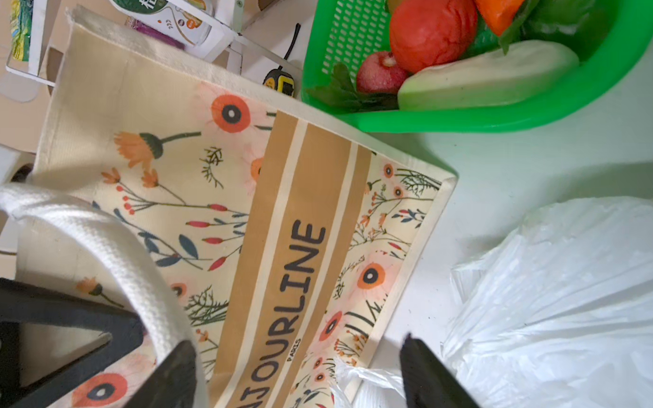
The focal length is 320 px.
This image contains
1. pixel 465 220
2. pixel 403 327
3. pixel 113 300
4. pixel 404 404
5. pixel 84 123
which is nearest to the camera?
pixel 404 404

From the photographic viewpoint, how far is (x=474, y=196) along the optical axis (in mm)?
291

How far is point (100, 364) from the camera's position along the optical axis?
0.537 ft

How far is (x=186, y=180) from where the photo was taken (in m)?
0.184

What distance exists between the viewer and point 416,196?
30.3 centimetres

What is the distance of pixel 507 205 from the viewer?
0.272 meters

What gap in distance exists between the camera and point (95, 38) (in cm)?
14.3

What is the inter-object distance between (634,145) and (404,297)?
201 mm

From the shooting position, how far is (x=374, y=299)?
12.36 inches

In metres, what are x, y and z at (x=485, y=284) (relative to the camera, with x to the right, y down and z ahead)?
(0.104, 0.049, 0.227)

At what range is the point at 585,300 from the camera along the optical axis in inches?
7.63

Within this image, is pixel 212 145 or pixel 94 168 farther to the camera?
pixel 212 145

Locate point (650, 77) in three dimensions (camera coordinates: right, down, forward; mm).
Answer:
(213, -80, 223)

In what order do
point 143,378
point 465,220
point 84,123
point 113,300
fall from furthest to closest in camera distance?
point 465,220
point 143,378
point 113,300
point 84,123

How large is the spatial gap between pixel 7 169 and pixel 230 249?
12.4cm

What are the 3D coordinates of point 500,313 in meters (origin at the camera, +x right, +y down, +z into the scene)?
(0.111, 0.065, 0.222)

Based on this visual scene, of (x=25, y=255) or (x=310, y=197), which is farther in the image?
(x=310, y=197)

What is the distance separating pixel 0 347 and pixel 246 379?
148mm

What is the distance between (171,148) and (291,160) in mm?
79

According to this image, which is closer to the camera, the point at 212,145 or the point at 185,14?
the point at 212,145

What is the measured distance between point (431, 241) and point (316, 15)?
0.242 m

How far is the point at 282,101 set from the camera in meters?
0.208

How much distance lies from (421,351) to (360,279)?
217 mm
